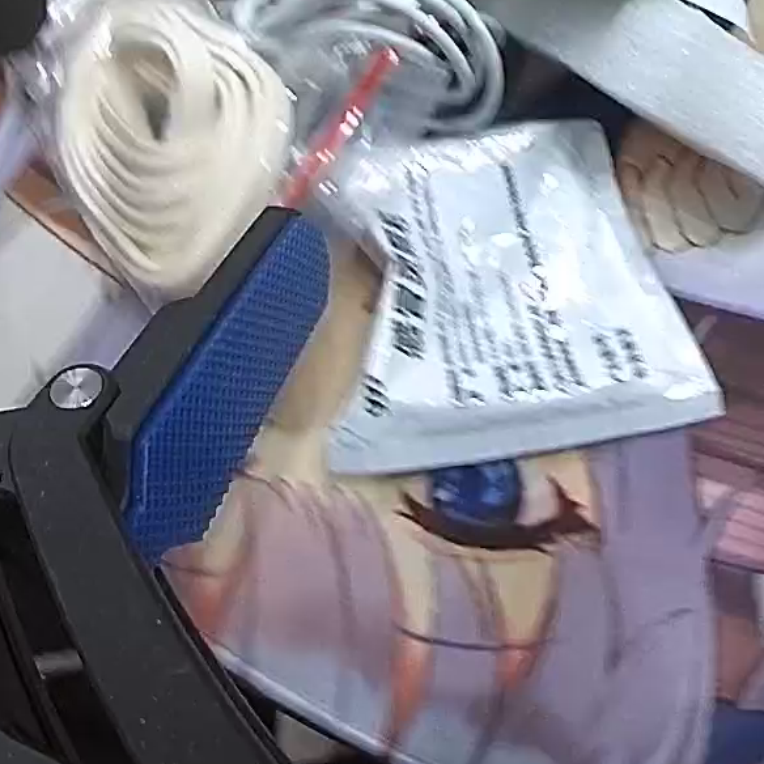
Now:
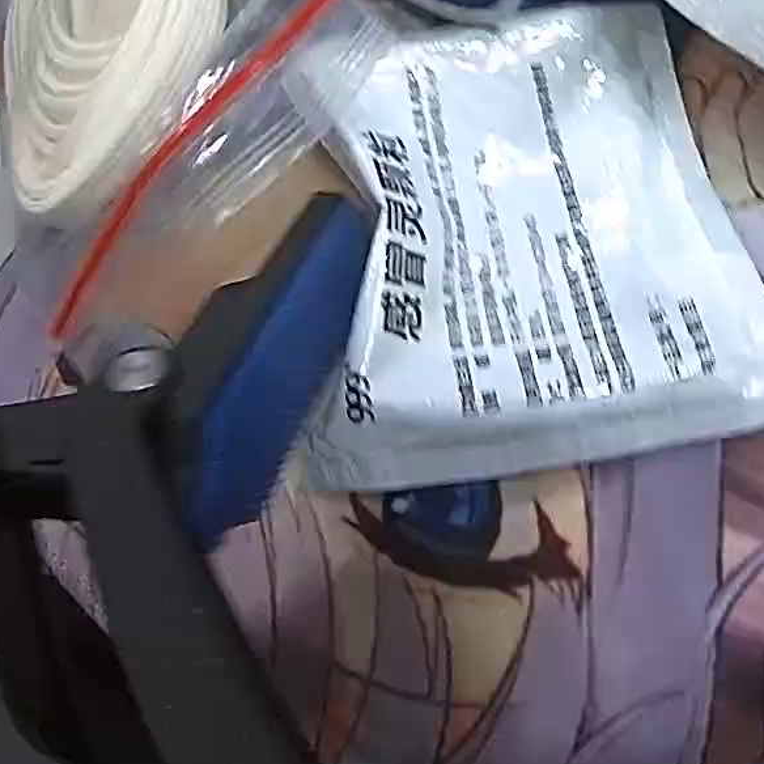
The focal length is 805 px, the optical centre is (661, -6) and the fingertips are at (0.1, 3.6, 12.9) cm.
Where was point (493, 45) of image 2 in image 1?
[471, 150]
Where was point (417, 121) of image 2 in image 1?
[415, 206]
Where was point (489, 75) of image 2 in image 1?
[469, 172]
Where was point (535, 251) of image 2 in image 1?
[506, 297]
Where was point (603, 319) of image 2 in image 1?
[559, 343]
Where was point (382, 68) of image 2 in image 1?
[387, 169]
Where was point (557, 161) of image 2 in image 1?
[523, 233]
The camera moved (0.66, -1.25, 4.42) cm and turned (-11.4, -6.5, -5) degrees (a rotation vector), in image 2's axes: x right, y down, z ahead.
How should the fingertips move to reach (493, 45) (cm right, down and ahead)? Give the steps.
Match in image 1: (471, 150)
Lens distortion: small
Corrected for the turn = (471, 150) rotated by (11.4, 6.5, 5) degrees = (562, -26)
Parallax in y = -26 - 45 = -71 px
Pixels from centre = -26 - (-6) = -20 px
Depth = (focal length * move down - pixels from centre * move ahead) / parallax = (805 * (-1.25) - (-20) * 4.42) / (-71) = (-1006.25 - (-88.4)) / (-71) = -917.85 / (-71) = 12.9 cm
Right of the camera = (x - centre x) * depth / focal length = (493 - 661) * 12.9 / 805 = -2.7 cm
Down from the camera = (y - centre y) * depth / focal length = (45 - (-6)) * 12.9 / 805 = 0.8 cm
Offset = (right, down, depth) - fingertips = (-2.7, 0.8, 12.9) - (0.1, 3.6, 12.9) = (-2.8, -2.8, 0.0) cm
Between the fingers? no
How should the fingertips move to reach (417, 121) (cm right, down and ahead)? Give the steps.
Match in image 1: (415, 206)
Lens distortion: noticeable, but triangulation still works here
Corrected for the turn = (415, 206) rotated by (11.4, 6.5, 5) degrees = (508, 21)
Parallax in y = 21 - 121 = -100 px
Pixels from centre = 21 - (-6) = 27 px
Depth = (focal length * move down - pixels from centre * move ahead) / parallax = (805 * (-1.25) - 27 * 4.42) / (-100) = (-1006.25 - 119.34) / (-100) = -1125.59 / (-100) = 11.3 cm
Right of the camera ~ -3.6 cm
Down from the camera ~ 1.8 cm
Offset = (right, down, depth) - fingertips = (-3.6, 1.8, 11.3) - (0.1, 3.6, 12.9) = (-3.7, -1.8, -1.6) cm
Between the fingers? no
